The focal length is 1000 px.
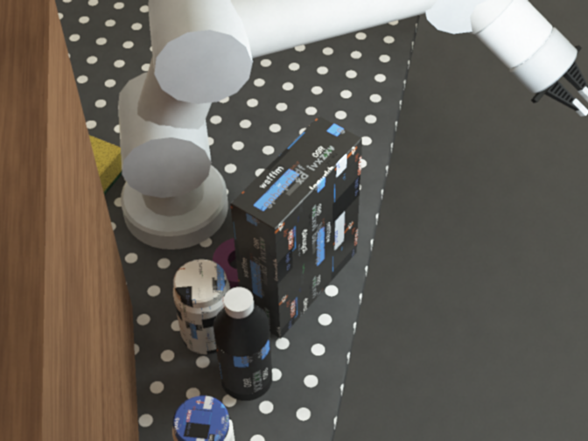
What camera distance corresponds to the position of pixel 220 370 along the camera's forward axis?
3.682 feet

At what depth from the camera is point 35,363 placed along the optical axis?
24.05 inches

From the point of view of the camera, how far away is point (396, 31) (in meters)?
1.536

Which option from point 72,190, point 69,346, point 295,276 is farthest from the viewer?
point 295,276

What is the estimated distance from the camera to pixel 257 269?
3.641 feet

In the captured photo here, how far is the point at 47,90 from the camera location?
76.1 centimetres

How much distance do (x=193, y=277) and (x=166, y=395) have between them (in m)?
0.144

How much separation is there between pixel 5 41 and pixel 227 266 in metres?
0.504

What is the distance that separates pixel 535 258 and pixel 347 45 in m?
0.907

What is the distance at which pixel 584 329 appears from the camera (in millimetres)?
2103

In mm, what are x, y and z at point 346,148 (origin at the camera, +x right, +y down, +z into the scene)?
(57, -79, 1097)

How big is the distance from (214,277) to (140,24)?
1.954 feet

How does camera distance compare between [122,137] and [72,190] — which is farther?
[122,137]

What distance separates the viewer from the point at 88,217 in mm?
912

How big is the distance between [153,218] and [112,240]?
0.591 feet

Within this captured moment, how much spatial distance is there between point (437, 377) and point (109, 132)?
0.943 meters

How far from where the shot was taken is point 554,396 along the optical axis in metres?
2.004

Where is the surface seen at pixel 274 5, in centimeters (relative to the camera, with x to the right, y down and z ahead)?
(-2.1, -23.4, 109.4)

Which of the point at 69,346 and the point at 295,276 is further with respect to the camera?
the point at 295,276

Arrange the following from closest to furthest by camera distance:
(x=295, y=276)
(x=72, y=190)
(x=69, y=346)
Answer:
(x=69, y=346) → (x=72, y=190) → (x=295, y=276)

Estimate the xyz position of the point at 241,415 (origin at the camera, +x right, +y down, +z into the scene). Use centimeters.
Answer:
(-5.9, 21.9, 113.0)

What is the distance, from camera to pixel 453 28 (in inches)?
48.84
